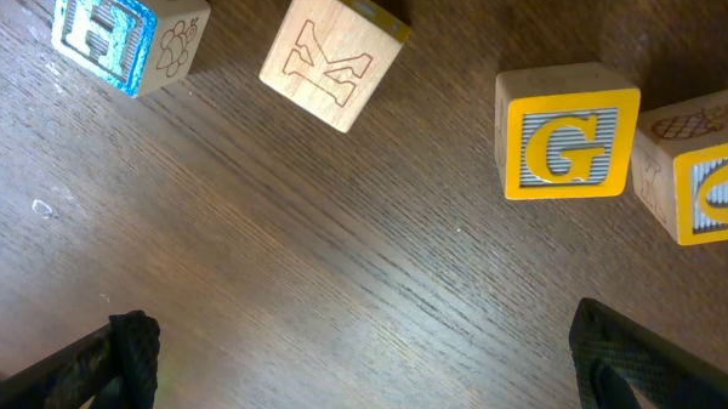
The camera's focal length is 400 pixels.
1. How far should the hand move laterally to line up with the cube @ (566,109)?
right 5.6 cm
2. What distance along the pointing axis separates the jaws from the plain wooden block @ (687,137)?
about 2.9 cm
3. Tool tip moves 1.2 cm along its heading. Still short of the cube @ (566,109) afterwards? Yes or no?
yes
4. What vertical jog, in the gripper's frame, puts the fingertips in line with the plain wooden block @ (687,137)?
up 3.9 cm
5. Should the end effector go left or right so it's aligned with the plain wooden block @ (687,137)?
right
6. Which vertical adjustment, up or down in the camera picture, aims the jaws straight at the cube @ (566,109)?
up
